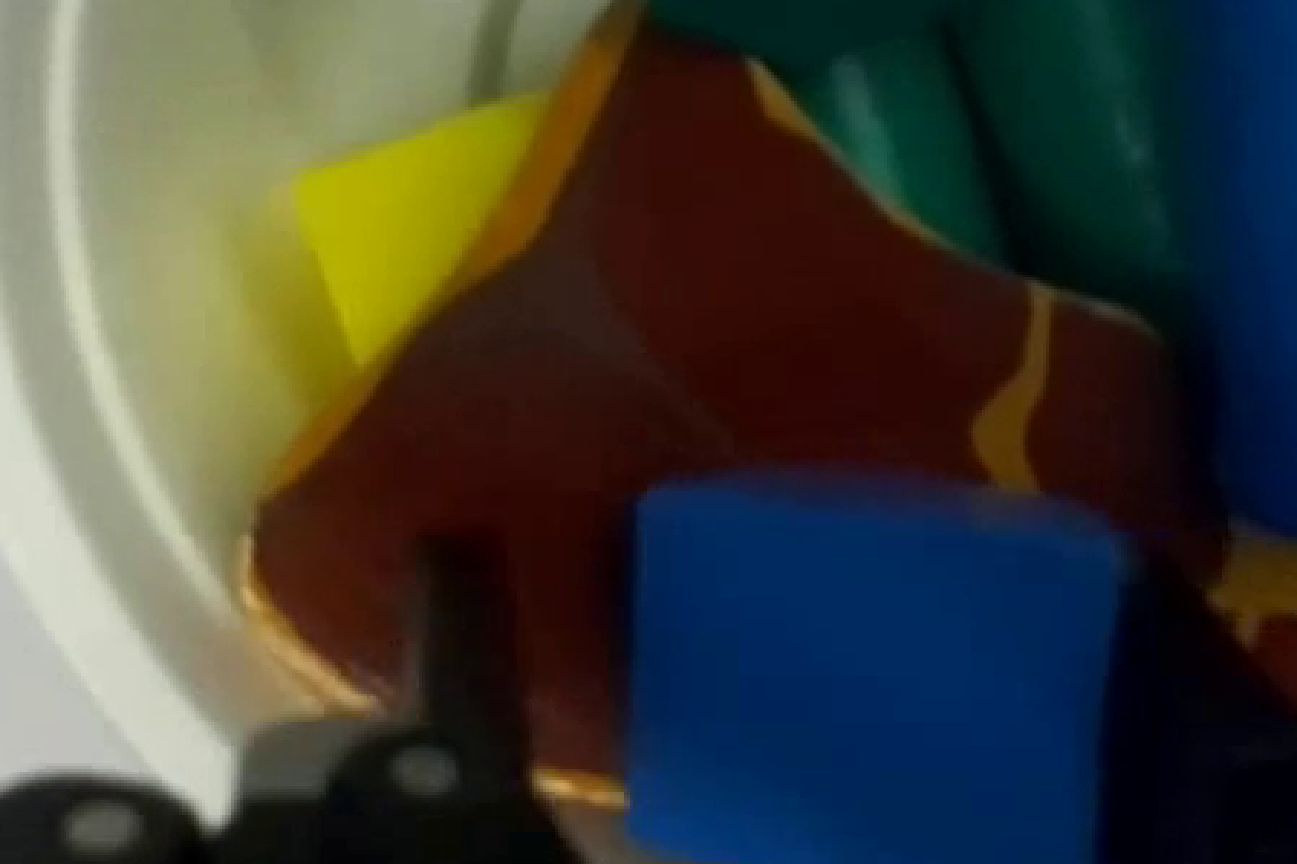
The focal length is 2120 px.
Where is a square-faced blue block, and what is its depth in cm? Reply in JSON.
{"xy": [865, 614], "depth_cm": 15.4}
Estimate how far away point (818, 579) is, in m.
0.15
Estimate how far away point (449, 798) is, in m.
0.12
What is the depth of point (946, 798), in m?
0.15
